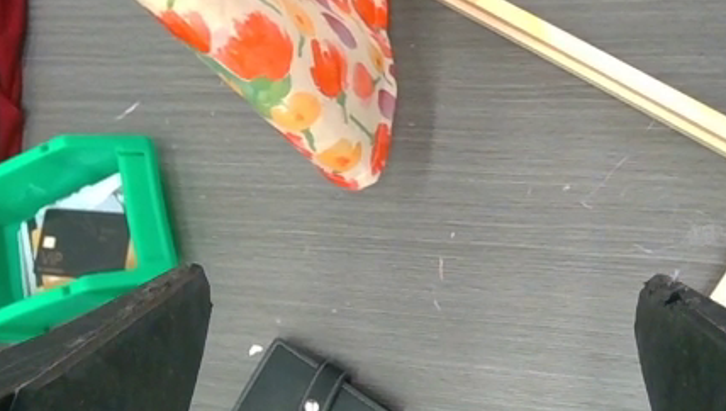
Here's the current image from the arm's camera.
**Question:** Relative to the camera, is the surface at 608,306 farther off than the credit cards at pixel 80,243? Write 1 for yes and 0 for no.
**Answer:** 0

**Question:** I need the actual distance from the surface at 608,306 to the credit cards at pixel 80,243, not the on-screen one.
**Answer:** 40.5 centimeters

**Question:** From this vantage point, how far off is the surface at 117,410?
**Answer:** 11.1 centimeters

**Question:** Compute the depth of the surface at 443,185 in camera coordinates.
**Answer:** 53.5 centimeters

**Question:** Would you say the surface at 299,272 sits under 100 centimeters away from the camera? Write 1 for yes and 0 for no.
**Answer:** 1

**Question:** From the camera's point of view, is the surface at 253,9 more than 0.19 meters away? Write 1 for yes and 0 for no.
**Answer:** 1

